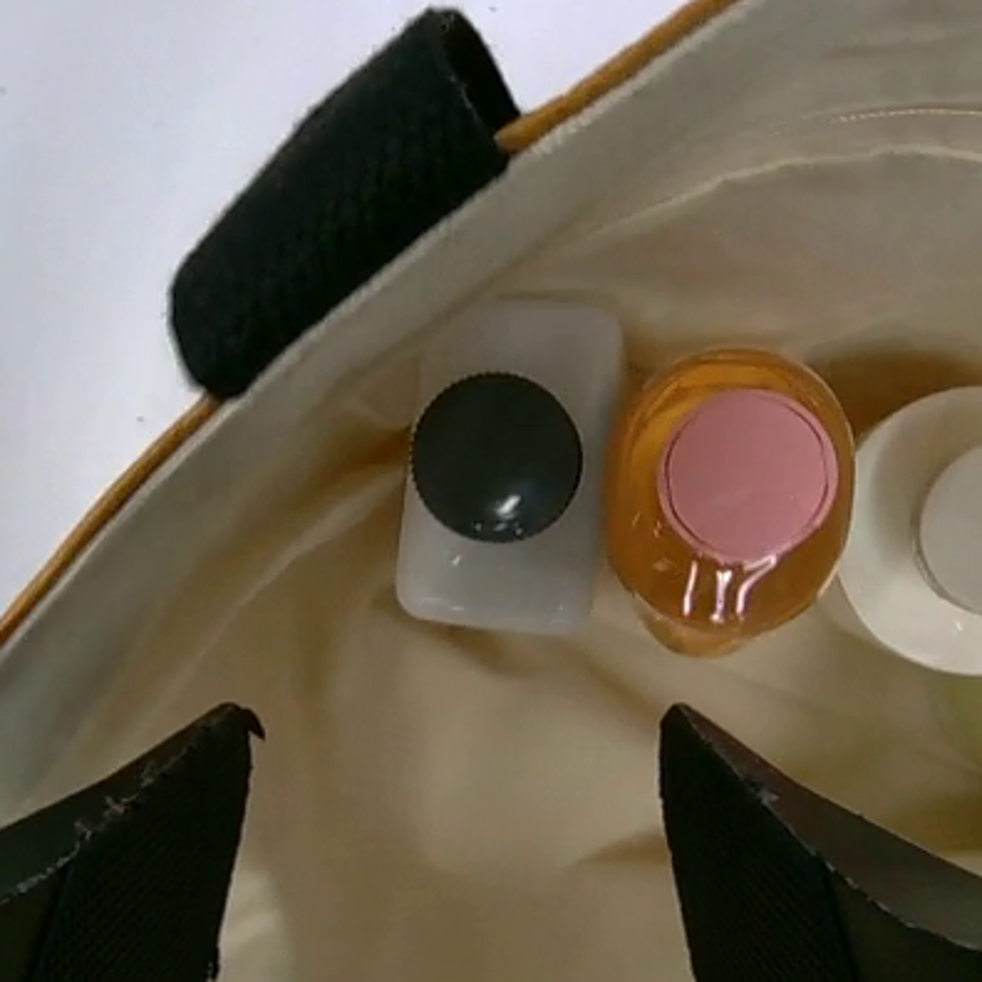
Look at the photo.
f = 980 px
How far does the camera sit from the small white dark-capped bottle? Use centimeters. Just the number.
20.4

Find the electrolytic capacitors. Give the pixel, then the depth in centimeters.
not in view

